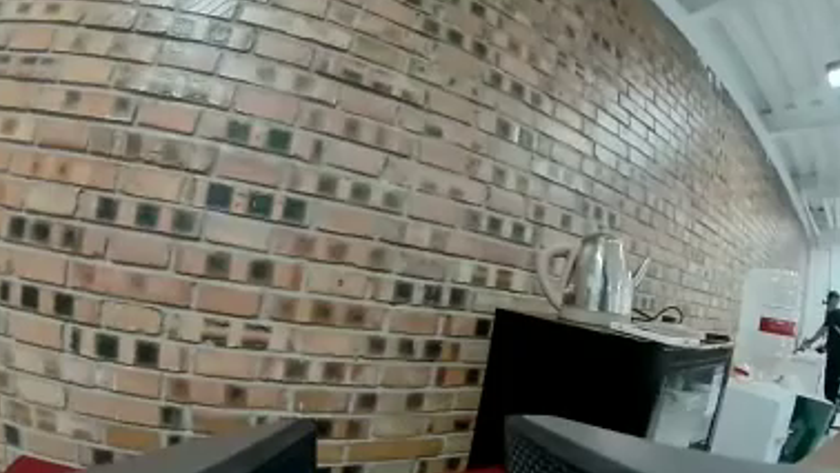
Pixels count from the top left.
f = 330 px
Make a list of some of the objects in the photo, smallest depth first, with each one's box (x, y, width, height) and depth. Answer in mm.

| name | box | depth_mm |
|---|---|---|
| black cabinet | [469, 309, 262, 160] | 489 |
| silver kettle | [536, 233, 113, 91] | 630 |

